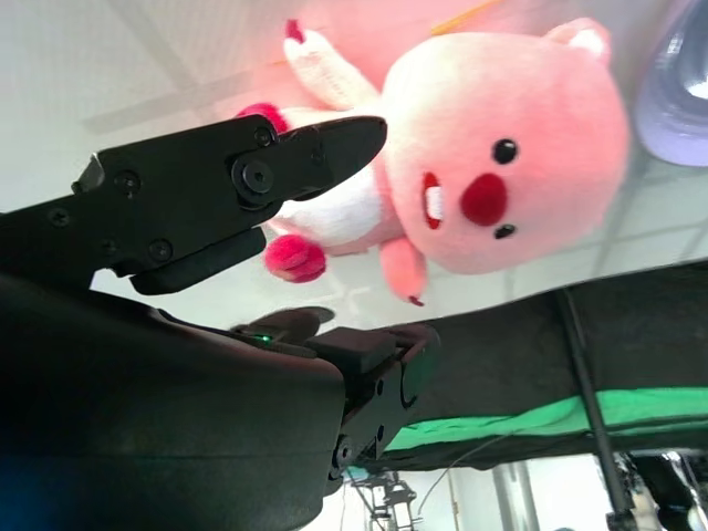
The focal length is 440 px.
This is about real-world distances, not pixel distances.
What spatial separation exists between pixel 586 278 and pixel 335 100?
0.382 metres

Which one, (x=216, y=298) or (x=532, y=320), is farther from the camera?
(x=532, y=320)

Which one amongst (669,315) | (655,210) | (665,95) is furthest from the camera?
(669,315)

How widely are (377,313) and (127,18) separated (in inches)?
15.07

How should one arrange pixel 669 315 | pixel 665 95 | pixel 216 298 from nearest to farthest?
pixel 665 95
pixel 216 298
pixel 669 315

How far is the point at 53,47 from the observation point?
0.645 ft

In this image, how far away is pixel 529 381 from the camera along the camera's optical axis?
2.612ft

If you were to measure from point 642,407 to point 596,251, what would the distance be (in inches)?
21.77

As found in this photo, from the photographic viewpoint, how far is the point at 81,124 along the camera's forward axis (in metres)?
0.235

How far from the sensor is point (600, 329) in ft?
2.609

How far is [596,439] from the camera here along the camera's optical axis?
0.691m

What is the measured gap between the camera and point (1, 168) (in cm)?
25.7

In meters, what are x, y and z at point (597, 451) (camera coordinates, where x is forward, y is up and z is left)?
(0.683, -0.290, -0.381)

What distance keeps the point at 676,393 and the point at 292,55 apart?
0.841 meters

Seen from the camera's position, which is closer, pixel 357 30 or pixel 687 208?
pixel 357 30

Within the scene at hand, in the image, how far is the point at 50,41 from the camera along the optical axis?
0.638 ft

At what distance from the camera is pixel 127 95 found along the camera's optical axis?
223 millimetres

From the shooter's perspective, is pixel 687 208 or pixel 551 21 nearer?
pixel 551 21

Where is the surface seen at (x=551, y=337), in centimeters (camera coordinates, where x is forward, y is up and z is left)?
(82.7, -13.2, -37.0)

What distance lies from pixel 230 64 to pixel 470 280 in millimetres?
326

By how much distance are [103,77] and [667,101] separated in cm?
30.2

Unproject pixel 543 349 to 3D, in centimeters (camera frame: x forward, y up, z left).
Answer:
(82.1, -15.2, -35.2)

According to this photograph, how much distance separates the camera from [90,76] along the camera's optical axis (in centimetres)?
21.2
